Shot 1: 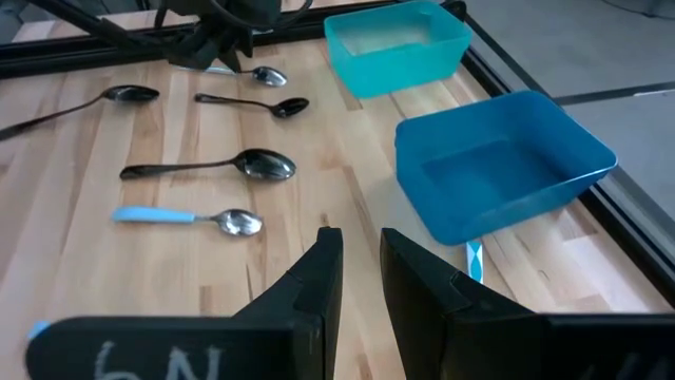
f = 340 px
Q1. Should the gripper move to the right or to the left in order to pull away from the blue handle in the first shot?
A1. right

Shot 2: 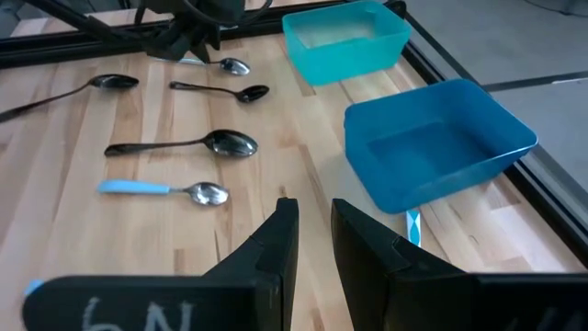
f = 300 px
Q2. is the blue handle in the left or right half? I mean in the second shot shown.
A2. left

